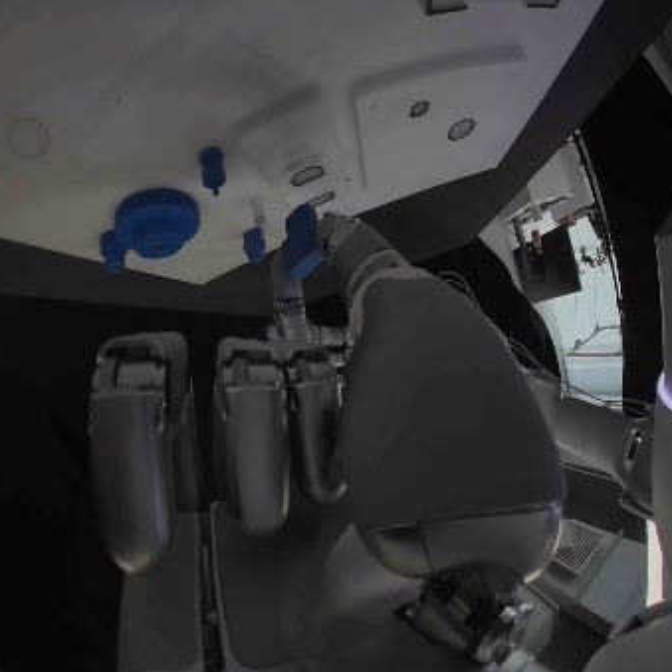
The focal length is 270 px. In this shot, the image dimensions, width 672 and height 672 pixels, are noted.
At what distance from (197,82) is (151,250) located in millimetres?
111

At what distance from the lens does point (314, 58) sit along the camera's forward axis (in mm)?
96

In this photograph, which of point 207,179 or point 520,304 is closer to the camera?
point 207,179

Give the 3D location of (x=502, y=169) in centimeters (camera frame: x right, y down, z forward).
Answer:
(20.8, -16.4, 26.4)

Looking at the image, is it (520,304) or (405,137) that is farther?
(520,304)

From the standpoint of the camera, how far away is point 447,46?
9.8 cm

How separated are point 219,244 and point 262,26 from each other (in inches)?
7.53

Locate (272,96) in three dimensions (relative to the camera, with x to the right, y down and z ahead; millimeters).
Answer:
(-33, -96, 110)

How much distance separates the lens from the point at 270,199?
0.201 metres

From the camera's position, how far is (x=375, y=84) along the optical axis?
0.117 m

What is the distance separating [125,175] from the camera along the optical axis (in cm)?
11.4

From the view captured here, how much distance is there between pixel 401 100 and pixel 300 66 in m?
0.063

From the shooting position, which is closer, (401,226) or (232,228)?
(232,228)

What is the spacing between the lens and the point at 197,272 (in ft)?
0.939

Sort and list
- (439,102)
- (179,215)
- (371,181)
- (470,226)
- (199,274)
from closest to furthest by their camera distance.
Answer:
(439,102), (179,215), (371,181), (199,274), (470,226)

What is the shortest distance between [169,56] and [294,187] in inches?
4.68

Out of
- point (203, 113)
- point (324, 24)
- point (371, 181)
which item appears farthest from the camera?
point (371, 181)

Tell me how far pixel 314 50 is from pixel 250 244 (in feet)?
0.540

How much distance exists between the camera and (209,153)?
0.422ft

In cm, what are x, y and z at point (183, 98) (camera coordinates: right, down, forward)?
(-7.2, -8.6, 9.1)

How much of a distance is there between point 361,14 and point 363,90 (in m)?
0.040

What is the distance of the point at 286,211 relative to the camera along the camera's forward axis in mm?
227

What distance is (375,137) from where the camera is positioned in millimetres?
156
